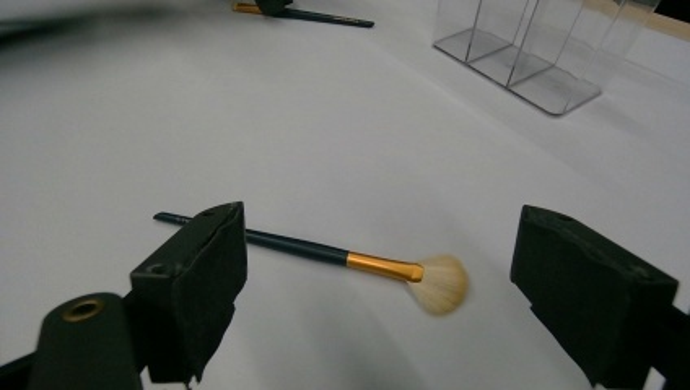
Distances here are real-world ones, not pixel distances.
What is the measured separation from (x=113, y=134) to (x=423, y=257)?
0.761ft

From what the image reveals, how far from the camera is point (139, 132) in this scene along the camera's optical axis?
0.25m

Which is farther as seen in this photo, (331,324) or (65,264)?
(65,264)

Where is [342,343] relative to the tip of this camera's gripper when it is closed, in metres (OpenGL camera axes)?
(-0.010, -0.057, -0.039)

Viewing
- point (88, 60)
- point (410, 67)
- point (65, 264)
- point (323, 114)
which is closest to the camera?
point (65, 264)

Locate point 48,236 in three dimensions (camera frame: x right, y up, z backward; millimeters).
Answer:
(-167, -23, -197)

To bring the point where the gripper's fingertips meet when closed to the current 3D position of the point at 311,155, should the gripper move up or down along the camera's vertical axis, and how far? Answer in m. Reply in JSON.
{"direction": "up", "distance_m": 0.032}

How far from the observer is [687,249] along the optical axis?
173mm

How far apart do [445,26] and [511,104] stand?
0.290 ft

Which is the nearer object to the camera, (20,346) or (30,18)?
(20,346)

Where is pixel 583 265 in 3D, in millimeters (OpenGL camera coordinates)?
(49, -15, -73)

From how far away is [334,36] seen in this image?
32.8 cm

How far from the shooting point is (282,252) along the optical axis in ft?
0.60

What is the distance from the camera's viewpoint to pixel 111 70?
30.9 centimetres

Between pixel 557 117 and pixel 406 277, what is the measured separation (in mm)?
167

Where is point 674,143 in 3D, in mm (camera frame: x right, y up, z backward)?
(207, 32, -221)

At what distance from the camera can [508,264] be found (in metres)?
0.17

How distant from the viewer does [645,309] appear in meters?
0.06

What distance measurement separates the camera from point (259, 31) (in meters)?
0.34

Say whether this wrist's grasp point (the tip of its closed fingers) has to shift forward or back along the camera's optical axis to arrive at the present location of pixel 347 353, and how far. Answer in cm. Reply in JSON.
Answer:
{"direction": "forward", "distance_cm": 3.7}

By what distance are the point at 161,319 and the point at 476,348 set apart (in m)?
0.13

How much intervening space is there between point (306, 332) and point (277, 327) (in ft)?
0.04

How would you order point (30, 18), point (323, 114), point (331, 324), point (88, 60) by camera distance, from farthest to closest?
point (30, 18) → point (88, 60) → point (323, 114) → point (331, 324)

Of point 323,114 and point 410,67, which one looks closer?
point 323,114

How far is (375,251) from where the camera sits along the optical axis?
0.18 metres

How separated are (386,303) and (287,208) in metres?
0.08

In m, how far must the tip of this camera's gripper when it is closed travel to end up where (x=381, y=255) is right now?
0.07
